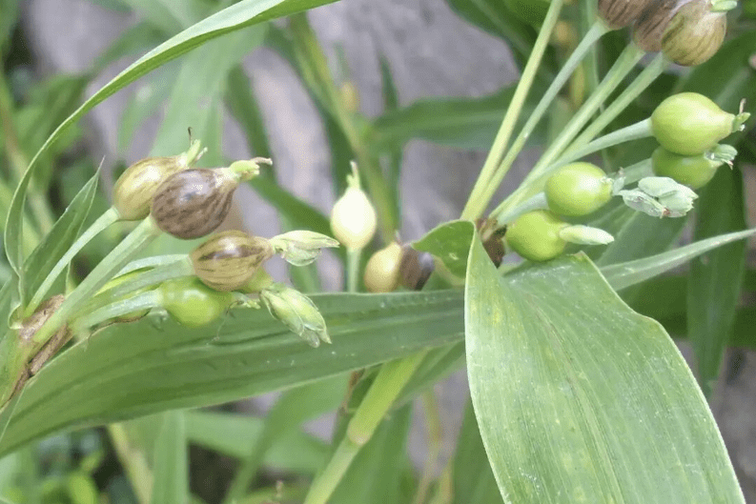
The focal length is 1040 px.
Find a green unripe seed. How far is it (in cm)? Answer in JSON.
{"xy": [690, 123], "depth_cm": 12.7}
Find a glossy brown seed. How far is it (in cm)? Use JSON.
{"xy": [193, 202], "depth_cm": 12.0}
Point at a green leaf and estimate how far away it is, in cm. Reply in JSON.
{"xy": [603, 486], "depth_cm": 12.2}
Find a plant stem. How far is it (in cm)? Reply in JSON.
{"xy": [516, 105], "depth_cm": 14.5}
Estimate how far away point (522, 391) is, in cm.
12.4
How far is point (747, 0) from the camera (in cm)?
18.2
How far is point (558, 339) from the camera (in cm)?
12.9
